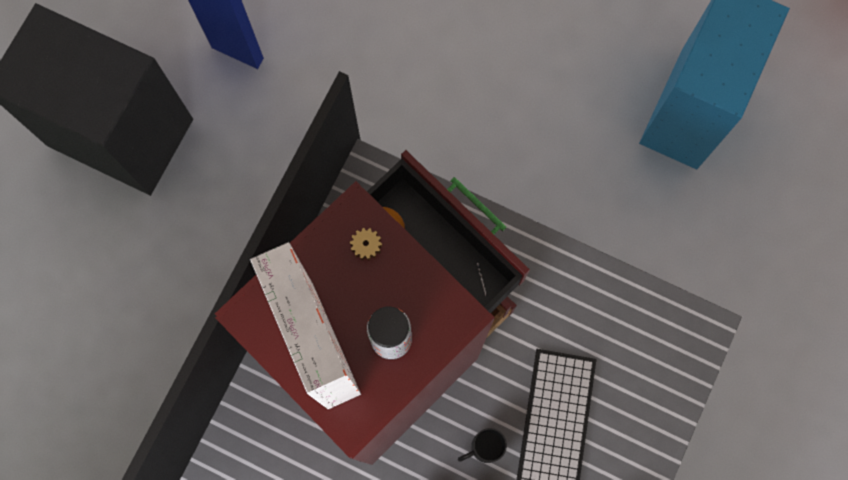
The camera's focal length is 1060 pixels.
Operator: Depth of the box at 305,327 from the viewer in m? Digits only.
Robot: 1.40
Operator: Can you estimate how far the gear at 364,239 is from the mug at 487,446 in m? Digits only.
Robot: 0.72
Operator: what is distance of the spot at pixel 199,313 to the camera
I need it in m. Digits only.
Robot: 3.05
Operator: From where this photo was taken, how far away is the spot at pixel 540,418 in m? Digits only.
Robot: 2.25
